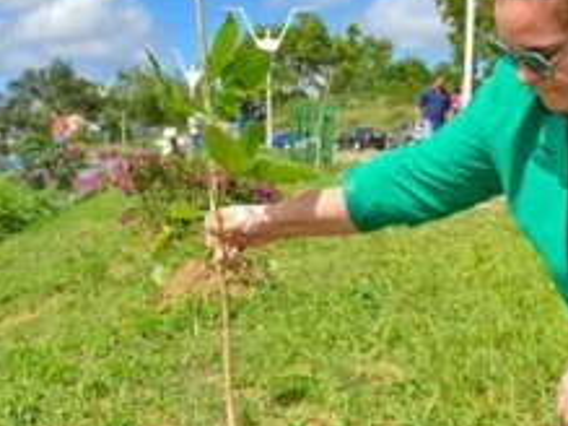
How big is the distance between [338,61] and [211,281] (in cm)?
3633

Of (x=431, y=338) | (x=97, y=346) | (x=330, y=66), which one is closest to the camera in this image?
(x=431, y=338)

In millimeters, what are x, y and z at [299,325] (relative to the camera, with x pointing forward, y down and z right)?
(5242, 468, 62)

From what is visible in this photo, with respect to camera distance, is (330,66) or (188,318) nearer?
(188,318)

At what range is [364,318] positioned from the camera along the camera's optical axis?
17.3 ft

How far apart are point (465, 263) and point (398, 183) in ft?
13.4

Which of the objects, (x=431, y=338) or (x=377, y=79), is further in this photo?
(x=377, y=79)

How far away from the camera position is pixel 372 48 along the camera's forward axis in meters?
44.8

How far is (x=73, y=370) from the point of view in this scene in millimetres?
5421

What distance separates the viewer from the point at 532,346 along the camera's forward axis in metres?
4.25

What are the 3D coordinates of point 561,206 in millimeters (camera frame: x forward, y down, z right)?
(2180, -11, 469)

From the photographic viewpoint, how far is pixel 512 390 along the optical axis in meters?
3.77

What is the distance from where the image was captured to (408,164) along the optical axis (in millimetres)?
2438

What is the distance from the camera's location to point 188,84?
94.4 inches

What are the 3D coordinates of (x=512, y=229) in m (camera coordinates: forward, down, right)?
(8.01, 0.11, 1.42)

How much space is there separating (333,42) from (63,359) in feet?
122

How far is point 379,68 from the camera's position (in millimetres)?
45422

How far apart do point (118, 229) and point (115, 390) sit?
9.44 m

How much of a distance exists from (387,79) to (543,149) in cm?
4453

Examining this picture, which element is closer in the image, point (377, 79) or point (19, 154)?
point (19, 154)

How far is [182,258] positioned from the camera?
3.58m

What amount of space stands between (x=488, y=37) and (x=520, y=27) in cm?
33

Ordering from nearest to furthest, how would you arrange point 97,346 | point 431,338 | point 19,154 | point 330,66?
1. point 431,338
2. point 97,346
3. point 19,154
4. point 330,66
